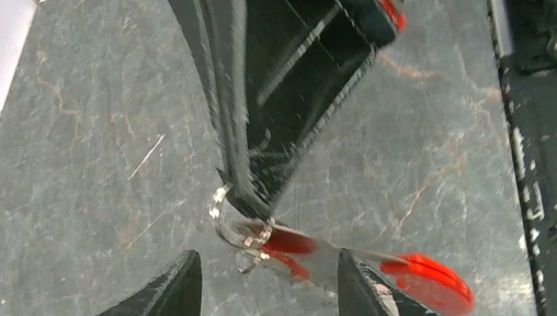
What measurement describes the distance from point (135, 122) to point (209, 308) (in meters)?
0.277

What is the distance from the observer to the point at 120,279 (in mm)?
503

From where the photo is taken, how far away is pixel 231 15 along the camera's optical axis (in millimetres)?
155

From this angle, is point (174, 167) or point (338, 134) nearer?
point (338, 134)

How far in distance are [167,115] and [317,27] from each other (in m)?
0.440

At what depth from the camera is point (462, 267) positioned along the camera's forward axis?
0.372m

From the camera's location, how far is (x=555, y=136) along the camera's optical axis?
1.284 ft

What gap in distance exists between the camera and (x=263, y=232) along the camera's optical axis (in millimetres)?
158

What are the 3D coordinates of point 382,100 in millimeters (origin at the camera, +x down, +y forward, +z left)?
(-56, 475, -102)

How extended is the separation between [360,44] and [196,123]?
400 mm

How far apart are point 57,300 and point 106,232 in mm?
95

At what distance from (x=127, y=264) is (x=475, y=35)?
425 millimetres

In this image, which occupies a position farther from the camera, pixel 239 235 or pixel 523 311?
pixel 523 311

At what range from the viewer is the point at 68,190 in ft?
1.976

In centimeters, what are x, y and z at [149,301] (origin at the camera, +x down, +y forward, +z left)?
(3.1, 10.0, 2.8)

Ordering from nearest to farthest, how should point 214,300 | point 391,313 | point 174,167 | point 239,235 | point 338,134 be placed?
1. point 391,313
2. point 239,235
3. point 214,300
4. point 338,134
5. point 174,167

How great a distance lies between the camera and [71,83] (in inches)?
27.74

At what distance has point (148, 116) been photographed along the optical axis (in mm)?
602

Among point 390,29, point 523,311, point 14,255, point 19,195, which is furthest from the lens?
point 19,195

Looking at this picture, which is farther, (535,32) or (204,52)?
(535,32)

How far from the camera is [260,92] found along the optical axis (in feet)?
0.530

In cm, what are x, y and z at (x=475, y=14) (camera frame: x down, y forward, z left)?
(-13.9, 47.8, -19.2)

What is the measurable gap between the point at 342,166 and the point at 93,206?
31.1cm
